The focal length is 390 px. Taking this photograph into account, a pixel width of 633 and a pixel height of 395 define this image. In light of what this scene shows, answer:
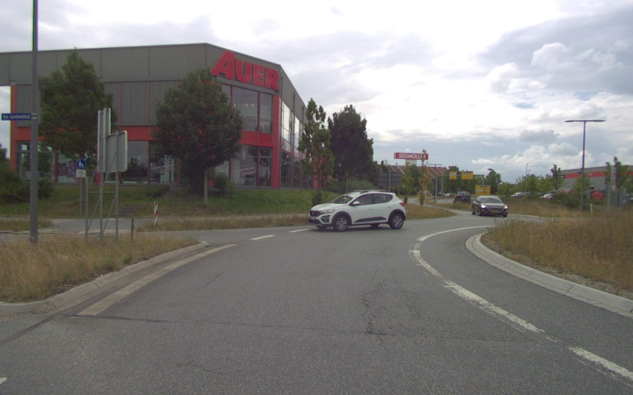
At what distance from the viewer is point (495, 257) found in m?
8.69

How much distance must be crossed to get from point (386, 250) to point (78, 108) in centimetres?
2004

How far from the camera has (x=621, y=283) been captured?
6.07 meters

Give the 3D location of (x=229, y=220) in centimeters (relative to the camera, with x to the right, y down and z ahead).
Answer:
(-416, 104, 1826)

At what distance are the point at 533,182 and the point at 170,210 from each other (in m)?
78.2

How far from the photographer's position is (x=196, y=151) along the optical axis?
20.9 meters

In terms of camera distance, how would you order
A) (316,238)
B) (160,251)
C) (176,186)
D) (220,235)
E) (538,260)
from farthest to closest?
(176,186), (220,235), (316,238), (160,251), (538,260)

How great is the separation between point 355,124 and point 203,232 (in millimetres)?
18634

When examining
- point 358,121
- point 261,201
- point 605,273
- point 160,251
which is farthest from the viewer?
point 358,121

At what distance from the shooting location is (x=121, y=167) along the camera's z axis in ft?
28.6

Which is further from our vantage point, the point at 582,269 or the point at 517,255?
the point at 517,255

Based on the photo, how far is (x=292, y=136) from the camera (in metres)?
41.3

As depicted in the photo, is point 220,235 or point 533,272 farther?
point 220,235

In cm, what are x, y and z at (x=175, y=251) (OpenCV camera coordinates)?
(-343, 129, 926)

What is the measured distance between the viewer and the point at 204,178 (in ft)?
75.6

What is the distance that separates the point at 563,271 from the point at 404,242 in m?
5.56

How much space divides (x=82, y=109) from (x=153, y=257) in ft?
63.1

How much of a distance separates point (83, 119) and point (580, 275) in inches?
935

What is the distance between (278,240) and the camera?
1282 centimetres

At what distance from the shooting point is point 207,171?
22476mm

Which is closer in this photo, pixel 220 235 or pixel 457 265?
pixel 457 265

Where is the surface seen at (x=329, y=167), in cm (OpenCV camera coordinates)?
(64, -149, 2028)

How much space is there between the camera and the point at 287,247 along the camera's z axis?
11.1 m
